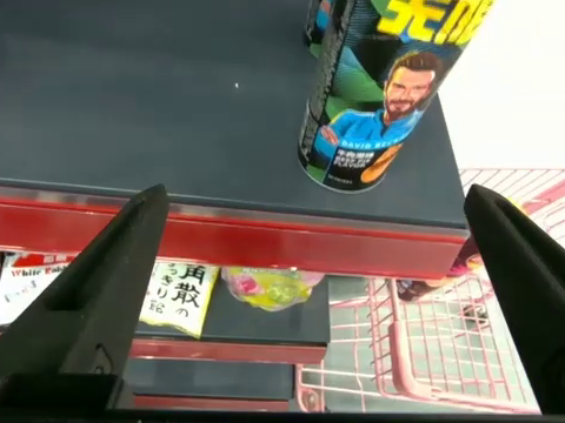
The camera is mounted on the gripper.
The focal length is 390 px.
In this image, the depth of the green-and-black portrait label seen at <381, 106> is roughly 18.8 cm.
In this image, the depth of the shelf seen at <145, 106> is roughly 27.6 cm.
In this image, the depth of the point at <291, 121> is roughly 28.7 cm.
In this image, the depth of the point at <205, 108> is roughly 28.2 cm.
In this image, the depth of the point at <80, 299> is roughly 8.2 cm.
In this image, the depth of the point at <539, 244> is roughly 9.4 cm.
